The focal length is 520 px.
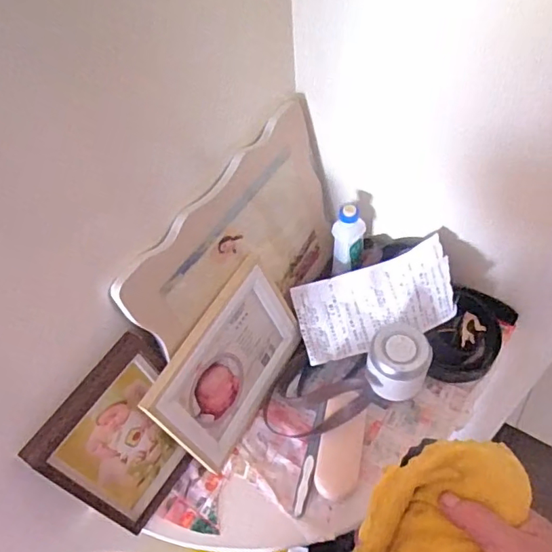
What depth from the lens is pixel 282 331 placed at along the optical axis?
68.7cm

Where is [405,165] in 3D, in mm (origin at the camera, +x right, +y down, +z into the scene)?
(165, -141, 663)

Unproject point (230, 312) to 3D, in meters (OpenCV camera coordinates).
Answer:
(-0.051, 0.042, 0.594)

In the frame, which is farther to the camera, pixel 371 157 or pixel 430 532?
pixel 371 157

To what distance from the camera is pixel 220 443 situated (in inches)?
24.77

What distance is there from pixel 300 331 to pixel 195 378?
178mm

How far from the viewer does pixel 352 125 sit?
65.4 centimetres

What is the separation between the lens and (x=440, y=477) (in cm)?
38.3

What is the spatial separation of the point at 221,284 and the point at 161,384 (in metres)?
0.127

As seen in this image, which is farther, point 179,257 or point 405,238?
point 405,238

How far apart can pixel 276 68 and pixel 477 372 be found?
44.7 centimetres

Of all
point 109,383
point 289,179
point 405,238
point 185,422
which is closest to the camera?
point 109,383

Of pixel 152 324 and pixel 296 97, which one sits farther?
pixel 296 97

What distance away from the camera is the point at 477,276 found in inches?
27.43

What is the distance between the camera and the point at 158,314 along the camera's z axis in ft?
1.738

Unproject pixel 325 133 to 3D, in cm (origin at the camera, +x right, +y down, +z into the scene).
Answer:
(6.4, -18.2, 66.7)

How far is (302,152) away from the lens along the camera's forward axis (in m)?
0.657

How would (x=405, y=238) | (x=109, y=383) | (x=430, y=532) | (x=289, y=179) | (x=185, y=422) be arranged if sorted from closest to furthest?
(x=430, y=532)
(x=109, y=383)
(x=185, y=422)
(x=289, y=179)
(x=405, y=238)

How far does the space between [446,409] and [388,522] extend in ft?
0.971

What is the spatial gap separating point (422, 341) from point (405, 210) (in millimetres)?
186

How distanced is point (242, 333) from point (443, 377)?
10.53 inches

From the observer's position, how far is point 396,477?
0.396 m

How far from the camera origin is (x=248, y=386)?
2.152 feet
